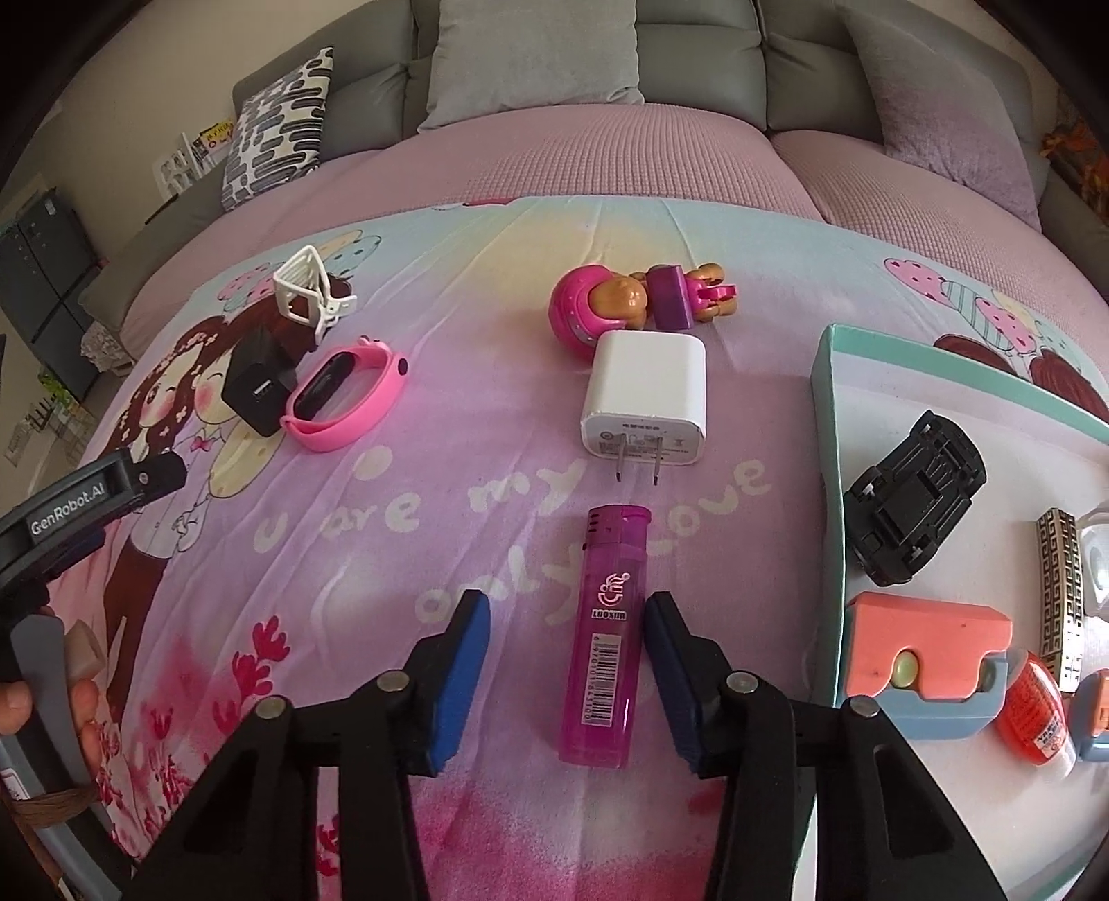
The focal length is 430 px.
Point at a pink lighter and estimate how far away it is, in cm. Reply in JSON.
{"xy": [606, 637], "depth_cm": 11.2}
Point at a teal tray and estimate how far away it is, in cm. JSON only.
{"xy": [828, 430], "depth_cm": 12.1}
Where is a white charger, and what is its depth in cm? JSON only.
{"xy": [648, 395], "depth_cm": 13.5}
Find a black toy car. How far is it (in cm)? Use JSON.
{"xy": [914, 505], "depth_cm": 9.6}
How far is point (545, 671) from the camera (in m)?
0.121
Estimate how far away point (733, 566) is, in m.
0.127
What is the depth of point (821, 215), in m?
0.306
